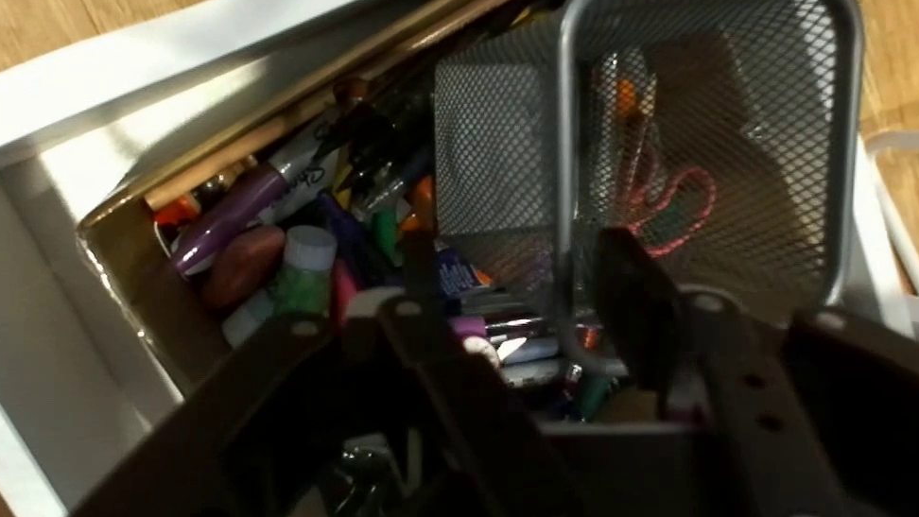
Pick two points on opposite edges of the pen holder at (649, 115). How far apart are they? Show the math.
Physical size ≈ 12.6 cm
Edges: (436, 134), (854, 148)
Apparent size = sqrt((854 - 436)^2 + (148 - 134)^2) = 418 px
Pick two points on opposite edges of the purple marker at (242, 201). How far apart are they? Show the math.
Physical size ≈ 8.3 cm
Edges: (173, 265), (339, 114)
Apparent size = sqrt((339 - 173)^2 + (265 - 114)^2) = 224 px
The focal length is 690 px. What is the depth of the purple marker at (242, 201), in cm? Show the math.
Distance from the camera = focal length * physical size / apparent size = 690 * 8.3 / 224 = 25.6 cm
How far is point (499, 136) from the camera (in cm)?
20.3
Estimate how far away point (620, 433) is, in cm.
9.6
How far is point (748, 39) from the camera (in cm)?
24.5
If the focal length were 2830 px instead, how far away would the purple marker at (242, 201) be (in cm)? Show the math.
Distance from the camera = focal length * physical size / apparent size = 2830 * 8.3 / 224 = 104.9 cm
